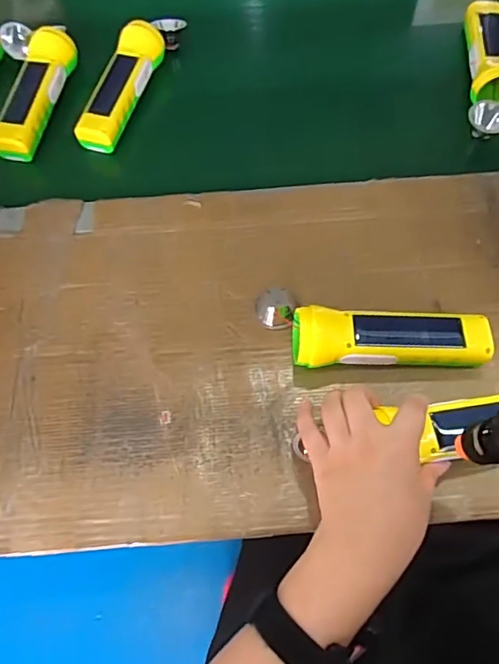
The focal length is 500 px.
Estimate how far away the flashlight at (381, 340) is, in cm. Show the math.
Endpoints: (291, 336), (493, 337)
True span ≈ 17.2 cm
Span in the image = √((493 − 291)² + (337 − 336)²) = 202 px
Distance from the camera = focal length × true span ÷ span in the image = 500 × 17.2 ÷ 202 = 42.6 cm
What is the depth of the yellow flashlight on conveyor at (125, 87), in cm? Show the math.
Endpoints: (151, 23), (90, 151)
True span ≈ 16.3 cm
Span in the image = √((151 − 90)² + (151 − 23)²) = 142 px
Distance from the camera = focal length × true span ÷ span in the image = 500 × 16.3 ÷ 142 = 57.4 cm
